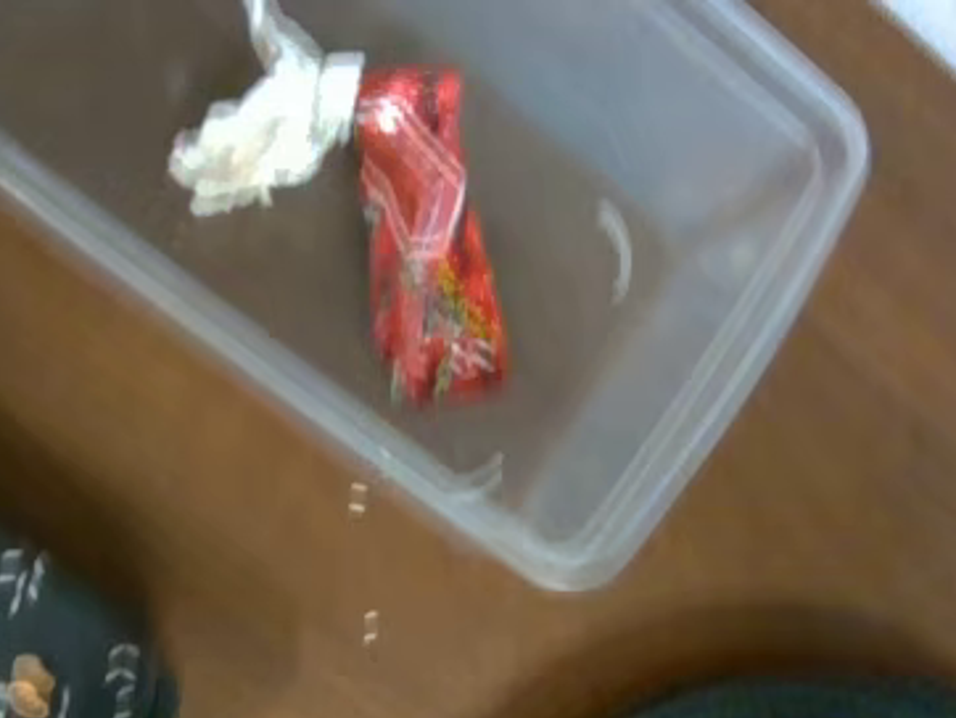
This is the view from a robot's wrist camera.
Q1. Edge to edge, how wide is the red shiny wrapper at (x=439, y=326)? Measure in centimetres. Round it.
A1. Width-wise, the red shiny wrapper at (x=439, y=326) comes in at 5 centimetres.

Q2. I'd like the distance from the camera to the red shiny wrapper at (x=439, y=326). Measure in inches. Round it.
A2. The red shiny wrapper at (x=439, y=326) has a depth from the camera of 13 inches.

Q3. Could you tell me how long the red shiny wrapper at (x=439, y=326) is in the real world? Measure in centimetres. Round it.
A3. Physically, the red shiny wrapper at (x=439, y=326) is about 13 centimetres in length.

